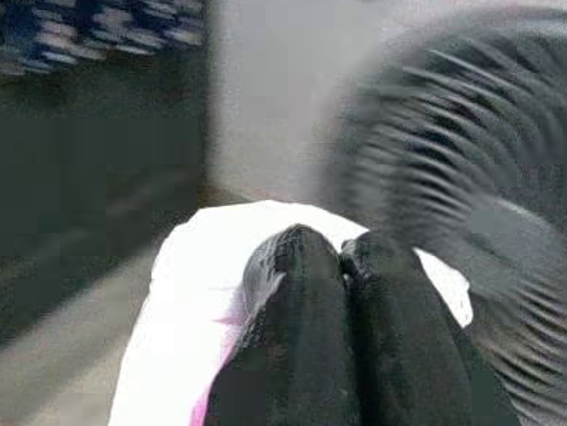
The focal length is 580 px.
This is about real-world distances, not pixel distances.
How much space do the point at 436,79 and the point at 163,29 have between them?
0.797 meters

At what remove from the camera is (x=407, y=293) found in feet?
0.239

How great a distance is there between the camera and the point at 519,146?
0.321 m

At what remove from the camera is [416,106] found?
13.52 inches

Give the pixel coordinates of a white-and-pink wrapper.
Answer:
(183, 363)

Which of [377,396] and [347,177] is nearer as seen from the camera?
[377,396]

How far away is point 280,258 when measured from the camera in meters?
0.086

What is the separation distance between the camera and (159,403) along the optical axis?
98mm

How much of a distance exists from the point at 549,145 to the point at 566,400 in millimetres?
155

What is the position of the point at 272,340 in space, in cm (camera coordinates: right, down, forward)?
(-0.1, 1.4, 6.4)

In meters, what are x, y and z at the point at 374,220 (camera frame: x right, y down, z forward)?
(0.060, 0.005, 0.383)

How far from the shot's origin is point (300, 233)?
93 millimetres

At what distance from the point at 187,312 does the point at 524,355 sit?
11.97 inches

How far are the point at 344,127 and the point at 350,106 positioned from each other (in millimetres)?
14

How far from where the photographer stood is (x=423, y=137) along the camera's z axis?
347 mm

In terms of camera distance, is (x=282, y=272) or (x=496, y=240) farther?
(x=496, y=240)

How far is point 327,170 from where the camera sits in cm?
38.7

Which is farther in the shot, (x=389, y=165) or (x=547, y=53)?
(x=389, y=165)
